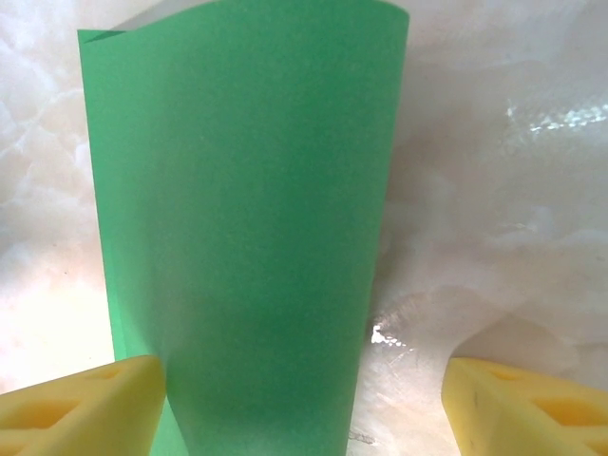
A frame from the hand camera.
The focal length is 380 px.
Query: depth of the spot at pixel (80, 215)
Result: Roughly 0.107 m
Query: Tell me the distance from the camera to the spot at pixel (511, 319).
Result: Roughly 0.080 m
Query: camera to the spot at pixel (255, 240) distance pls
Result: Roughly 0.072 m
Query: What distance is the spot at pixel (92, 60) from the camera at?
Result: Roughly 0.089 m
Query: What's the distance to the spot at pixel (330, 239) from the camera position?
Result: Roughly 0.072 m
